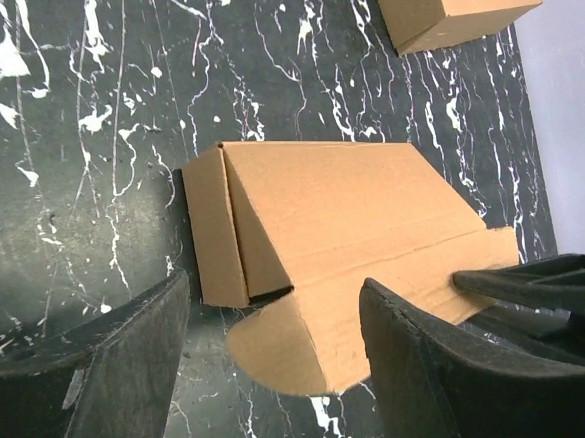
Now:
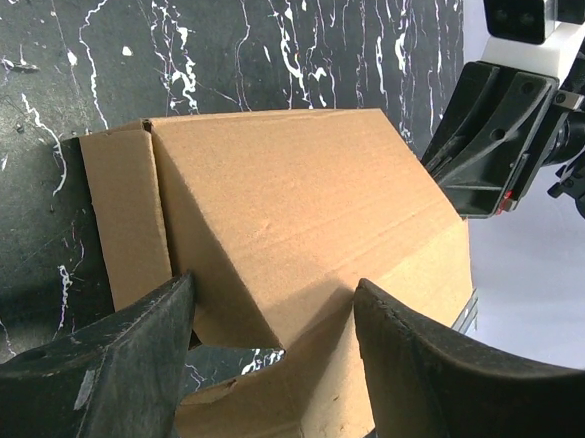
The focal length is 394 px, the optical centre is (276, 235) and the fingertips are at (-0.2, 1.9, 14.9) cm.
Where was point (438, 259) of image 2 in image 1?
[449, 254]
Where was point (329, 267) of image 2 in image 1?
[339, 243]
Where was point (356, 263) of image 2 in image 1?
[364, 244]
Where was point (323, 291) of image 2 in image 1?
[331, 257]
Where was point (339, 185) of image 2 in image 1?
[359, 192]
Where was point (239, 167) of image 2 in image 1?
[278, 174]
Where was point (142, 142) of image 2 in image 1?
[217, 154]
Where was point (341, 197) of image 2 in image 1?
[359, 200]
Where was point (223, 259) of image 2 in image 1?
[259, 227]
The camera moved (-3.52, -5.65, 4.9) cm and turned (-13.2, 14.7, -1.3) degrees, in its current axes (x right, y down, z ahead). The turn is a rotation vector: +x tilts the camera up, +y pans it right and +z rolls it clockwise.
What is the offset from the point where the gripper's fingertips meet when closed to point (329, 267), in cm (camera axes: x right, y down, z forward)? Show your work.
In image 1: (339, 243)
Lens distortion: small
Corrected for the turn = (339, 243) rotated by (13.2, -14.7, 1.3) degrees = (238, 151)
Shift in y = 151 − 267 = -116 px
Pixels from centre = 151 − 235 = -84 px
Depth = (focal length × move down − pixels from centre × move ahead) / shift = (394 × (-5.65) − (-84) × 4.9) / (-116) = (-2226.1 − (-411.6)) / (-116) = -1814.5 / (-116) = 15.6 cm
Right of the camera = (x − centre x) × depth / focal length = (329 − 276) × 15.6 / 394 = 2.1 cm
Down from the camera = (y − centre y) × depth / focal length = (267 − 235) × 15.6 / 394 = 1.3 cm
From the fingertips = (right, down, depth) − fingertips = (2.1, 1.3, 15.6) − (-0.2, 1.9, 14.9) = (2.3, -0.6, 0.7) cm
Between the fingers? maybe
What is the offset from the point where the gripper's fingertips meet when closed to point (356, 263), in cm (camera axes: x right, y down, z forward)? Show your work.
In image 1: (364, 244)
Lens distortion: small
Corrected for the turn = (364, 244) rotated by (13.2, -14.7, 1.3) degrees = (263, 153)
Shift in y = 153 − 263 = -110 px
Pixels from centre = 153 − 235 = -82 px
Depth = (focal length × move down − pixels from centre × move ahead) / shift = (394 × (-5.65) − (-82) × 4.9) / (-110) = (-2226.1 − (-401.8)) / (-110) = -1824.3 / (-110) = 16.6 cm
Right of the camera = (x − centre x) × depth / focal length = (356 − 276) × 16.6 / 394 = 3.4 cm
Down from the camera = (y − centre y) × depth / focal length = (263 − 235) × 16.6 / 394 = 1.2 cm
From the fingertips = (right, down, depth) − fingertips = (3.4, 1.2, 16.6) − (-0.2, 1.9, 14.9) = (3.6, -0.7, 1.7) cm
Between the fingers? no
